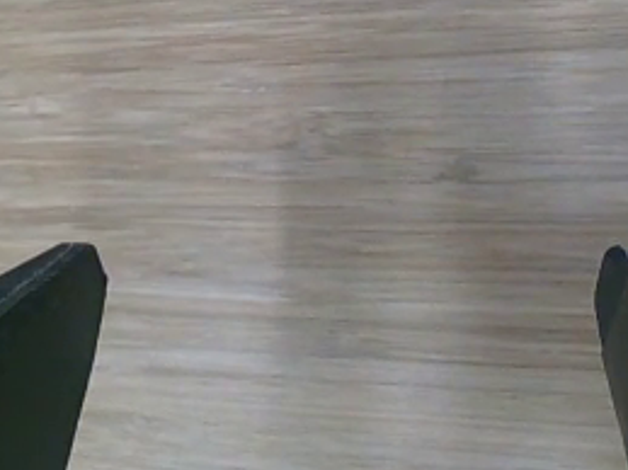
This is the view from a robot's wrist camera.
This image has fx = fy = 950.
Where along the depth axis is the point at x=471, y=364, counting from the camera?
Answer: The camera is 21.0 centimeters from the point at x=471, y=364.
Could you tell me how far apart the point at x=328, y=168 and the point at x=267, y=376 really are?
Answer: Somewhere around 5.1 centimeters.
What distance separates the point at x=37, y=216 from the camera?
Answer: Roughly 24.9 centimeters from the viewpoint.
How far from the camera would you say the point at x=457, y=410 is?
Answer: Roughly 21.1 centimeters.
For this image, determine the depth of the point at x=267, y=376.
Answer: Maybe 22.7 centimeters.
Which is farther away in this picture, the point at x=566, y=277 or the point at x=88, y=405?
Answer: The point at x=88, y=405 is the farther one.
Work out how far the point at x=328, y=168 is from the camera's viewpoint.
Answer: Close to 22.0 centimeters.
